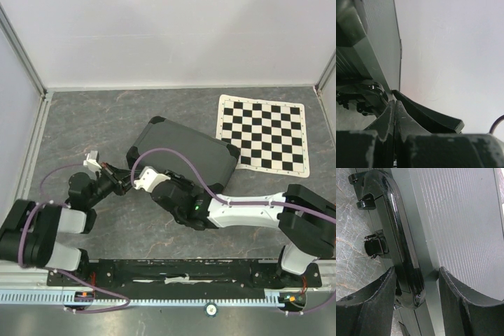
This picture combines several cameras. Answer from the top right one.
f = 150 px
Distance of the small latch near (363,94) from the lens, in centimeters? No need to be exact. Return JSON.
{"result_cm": 17}
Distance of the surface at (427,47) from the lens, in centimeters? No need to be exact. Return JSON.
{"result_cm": 84}
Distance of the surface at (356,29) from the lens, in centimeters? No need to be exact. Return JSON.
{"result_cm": 10}
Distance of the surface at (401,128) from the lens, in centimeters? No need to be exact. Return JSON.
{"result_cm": 8}
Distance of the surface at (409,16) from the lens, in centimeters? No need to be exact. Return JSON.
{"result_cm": 82}
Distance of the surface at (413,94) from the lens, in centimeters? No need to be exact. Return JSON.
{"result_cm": 85}
